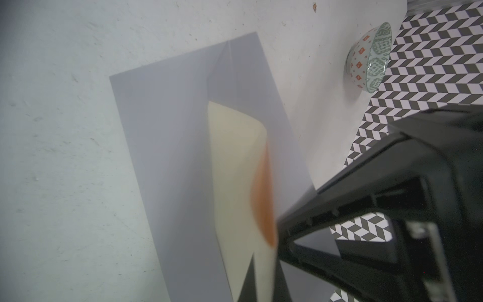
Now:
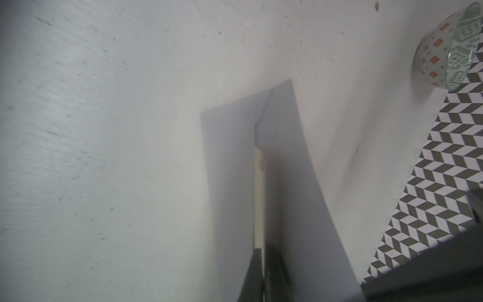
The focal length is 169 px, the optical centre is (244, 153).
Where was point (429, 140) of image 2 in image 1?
[358, 135]
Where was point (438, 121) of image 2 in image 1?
[364, 120]
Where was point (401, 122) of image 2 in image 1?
[335, 118]
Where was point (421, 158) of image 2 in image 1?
[352, 150]
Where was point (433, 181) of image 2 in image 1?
hidden
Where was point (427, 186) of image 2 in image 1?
hidden
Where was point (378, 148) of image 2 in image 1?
[315, 139]
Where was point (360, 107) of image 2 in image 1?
[300, 99]
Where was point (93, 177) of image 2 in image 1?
out of view
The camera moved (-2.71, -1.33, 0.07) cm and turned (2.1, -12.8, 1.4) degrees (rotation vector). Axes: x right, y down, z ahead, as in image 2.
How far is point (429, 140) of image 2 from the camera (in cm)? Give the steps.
Match in image 1: (358, 135)
Lens distortion: small
Corrected for the turn = (358, 135) rotated by (-2.1, 12.8, -1.4) degrees = (423, 134)
Disparity in x = 423 − 429 = -6 px, too small to triangulate
Depth ≈ 44.2 cm
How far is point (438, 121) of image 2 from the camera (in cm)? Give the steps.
Match in image 1: (364, 120)
Lens distortion: small
Corrected for the turn = (364, 120) rotated by (-2.1, 12.8, -1.4) degrees = (430, 116)
Disparity in x = 430 − 438 = -8 px, too small to triangulate
Depth ≈ 43.6 cm
